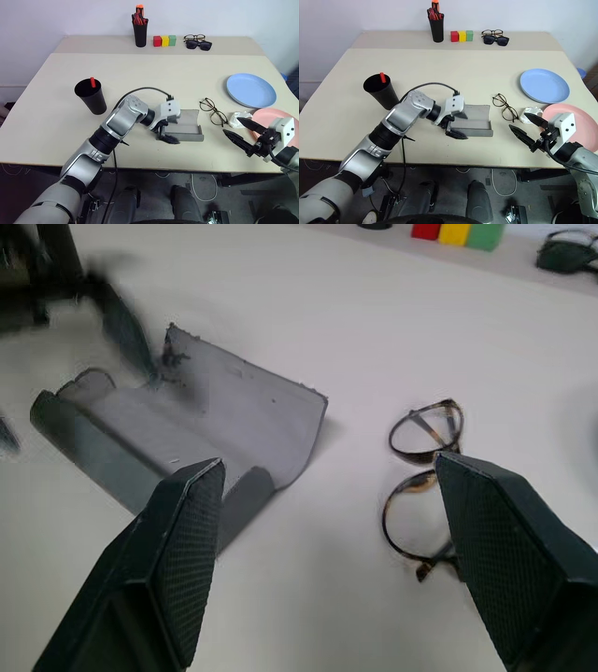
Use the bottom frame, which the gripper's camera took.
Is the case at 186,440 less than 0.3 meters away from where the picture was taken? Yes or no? yes
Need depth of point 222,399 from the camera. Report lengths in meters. approx. 0.248 meters
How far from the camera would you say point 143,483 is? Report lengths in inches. approx. 7.6 inches
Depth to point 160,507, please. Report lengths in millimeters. approx. 69 millimeters
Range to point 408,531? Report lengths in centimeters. approx. 20.4 centimeters
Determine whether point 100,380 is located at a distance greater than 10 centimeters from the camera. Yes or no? yes
